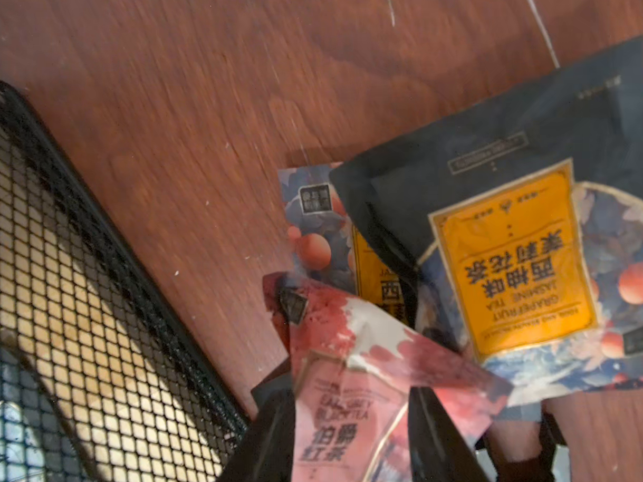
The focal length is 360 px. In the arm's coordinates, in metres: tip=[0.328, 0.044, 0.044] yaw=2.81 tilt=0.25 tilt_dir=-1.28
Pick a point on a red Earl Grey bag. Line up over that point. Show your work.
Red Earl Grey bag: at (342, 424)
Where the gripper would land: (360, 413)
Offset right in the image ≈ -0.005 m
Offset up in the image ≈ -0.003 m
Image right, in the arm's axes = (cos(yaw), sin(yaw)) = (cos(2.81), sin(2.81)) = (-0.946, 0.326)
Image up, in the arm's axes = (-sin(yaw), cos(yaw)) = (-0.326, -0.946)
Move = offset right × image right + offset up × image up = -0.005 × (-0.946, 0.326) + (-0.003) × (-0.326, -0.946) = (0.006, 0.001) m
New position = tip + move = (0.328, 0.044) + (0.006, 0.001) = (0.334, 0.045) m
Distance to move = √(0.006² + 0.001²) = 0.006 m
Already lined up (within 0.02 m)? 0.006 < 0.02, so yes
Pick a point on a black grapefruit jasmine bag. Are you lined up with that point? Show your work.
Black grapefruit jasmine bag: at (517, 254)
Where the gripper would land: (360, 413)
Offset right in the image ≈ 0.039 m
Offset up in the image ≈ 0.039 m
Image right, in the arm's axes = (cos(yaw), sin(yaw)) = (cos(2.81), sin(2.81)) = (-0.946, 0.326)
Image up, in the arm's axes = (-sin(yaw), cos(yaw)) = (-0.326, -0.946)
Move = offset right × image right + offset up × image up = 0.039 × (-0.946, 0.326) + 0.039 × (-0.326, -0.946) = (-0.050, -0.024) m
New position = tip + move = (0.328, 0.044) + (-0.050, -0.024) = (0.278, 0.020) m
Distance to move = √((-0.050)² + (-0.024)²) = 0.055 m
Lined up (within 0.02 m)? 0.055 ≥ 0.02, so no
